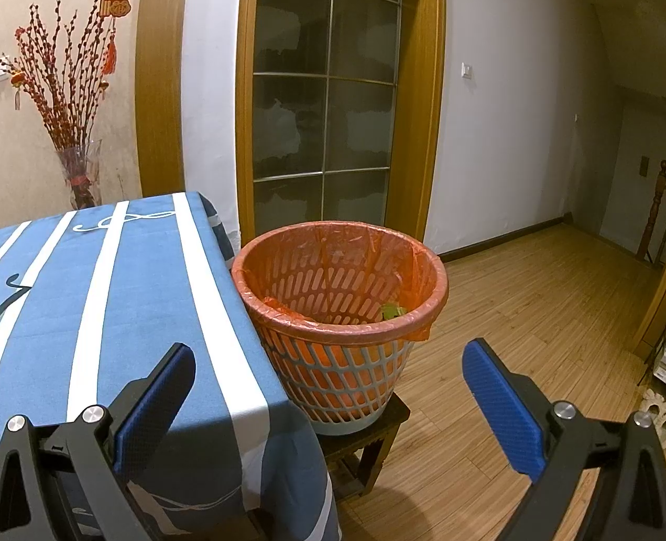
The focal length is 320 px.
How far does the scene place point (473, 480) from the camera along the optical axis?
0.787 m

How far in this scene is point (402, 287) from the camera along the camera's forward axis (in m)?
0.518

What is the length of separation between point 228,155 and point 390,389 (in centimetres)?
98.8

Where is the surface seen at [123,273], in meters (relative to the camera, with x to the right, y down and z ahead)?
(-0.266, 0.007, 0.350)

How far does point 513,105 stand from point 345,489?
7.779 ft

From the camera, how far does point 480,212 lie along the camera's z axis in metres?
2.063

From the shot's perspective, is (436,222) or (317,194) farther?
(436,222)

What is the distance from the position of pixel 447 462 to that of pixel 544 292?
143.3 cm

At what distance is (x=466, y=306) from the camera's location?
1.634 m

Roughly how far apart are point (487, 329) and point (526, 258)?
1115 mm

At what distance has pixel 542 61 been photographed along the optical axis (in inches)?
69.52

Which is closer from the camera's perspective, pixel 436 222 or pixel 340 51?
pixel 340 51

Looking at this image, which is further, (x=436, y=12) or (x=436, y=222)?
(x=436, y=222)

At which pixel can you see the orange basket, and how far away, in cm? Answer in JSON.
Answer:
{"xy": [339, 315], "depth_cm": 61.1}

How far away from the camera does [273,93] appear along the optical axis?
52.14 inches

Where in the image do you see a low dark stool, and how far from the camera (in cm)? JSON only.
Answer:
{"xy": [368, 435], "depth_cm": 49.8}

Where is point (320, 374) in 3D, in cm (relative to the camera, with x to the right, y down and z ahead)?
(-1.5, 12.4, 37.3)

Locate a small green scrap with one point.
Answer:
[392,312]

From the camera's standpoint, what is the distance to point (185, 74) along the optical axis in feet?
2.843

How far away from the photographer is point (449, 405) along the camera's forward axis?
107.0 cm
